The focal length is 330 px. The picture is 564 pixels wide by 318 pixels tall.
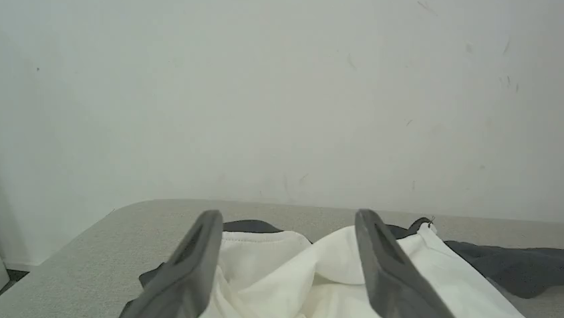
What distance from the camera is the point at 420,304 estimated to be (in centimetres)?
6.7

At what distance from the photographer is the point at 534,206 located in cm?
62.0

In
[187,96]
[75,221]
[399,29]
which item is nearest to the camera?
[399,29]

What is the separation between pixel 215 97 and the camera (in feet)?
2.16

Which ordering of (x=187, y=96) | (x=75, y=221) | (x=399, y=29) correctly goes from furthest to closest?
1. (x=75, y=221)
2. (x=187, y=96)
3. (x=399, y=29)

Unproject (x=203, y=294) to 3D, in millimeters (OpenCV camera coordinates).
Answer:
(-20, 35, 84)

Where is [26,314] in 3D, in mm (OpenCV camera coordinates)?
(-256, 156, 327)

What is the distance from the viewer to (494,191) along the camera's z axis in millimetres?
625

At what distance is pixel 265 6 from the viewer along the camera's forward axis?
0.59 m

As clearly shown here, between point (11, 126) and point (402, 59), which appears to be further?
point (11, 126)

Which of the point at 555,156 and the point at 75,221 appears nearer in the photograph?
the point at 555,156

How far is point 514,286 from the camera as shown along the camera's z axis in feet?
1.00

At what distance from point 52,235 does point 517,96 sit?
109.9 centimetres

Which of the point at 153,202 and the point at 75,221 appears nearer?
the point at 153,202

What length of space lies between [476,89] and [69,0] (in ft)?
2.53

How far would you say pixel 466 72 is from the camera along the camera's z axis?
563mm

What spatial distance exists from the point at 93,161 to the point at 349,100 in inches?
22.73

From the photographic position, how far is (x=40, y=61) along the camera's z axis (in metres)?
0.69

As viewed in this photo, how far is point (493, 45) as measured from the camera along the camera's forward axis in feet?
1.77

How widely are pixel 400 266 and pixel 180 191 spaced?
71.9 centimetres

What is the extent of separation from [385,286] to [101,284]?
37.7 cm

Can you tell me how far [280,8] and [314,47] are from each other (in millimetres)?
88

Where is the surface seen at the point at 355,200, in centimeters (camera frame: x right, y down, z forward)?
(15.3, 8.8, 68.1)
